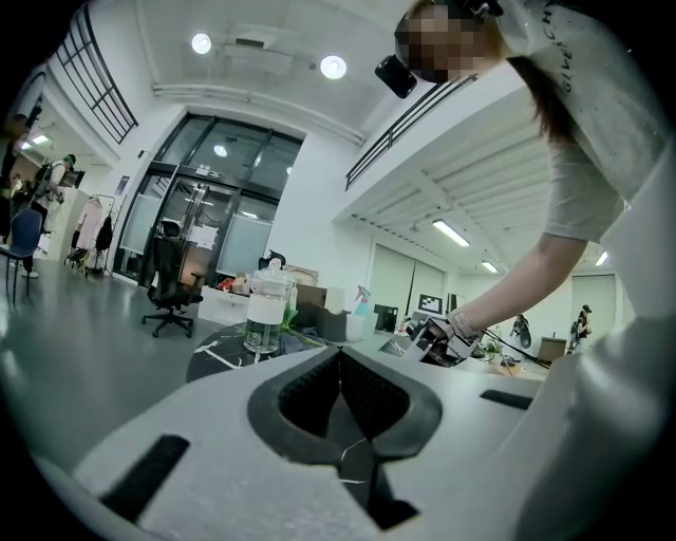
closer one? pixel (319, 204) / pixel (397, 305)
pixel (319, 204)
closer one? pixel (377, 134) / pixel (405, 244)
pixel (377, 134)
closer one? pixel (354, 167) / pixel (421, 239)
pixel (354, 167)
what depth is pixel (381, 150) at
about 2.31 m
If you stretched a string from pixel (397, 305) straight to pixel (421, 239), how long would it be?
about 1.95 m
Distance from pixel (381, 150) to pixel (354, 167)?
about 1.02 m
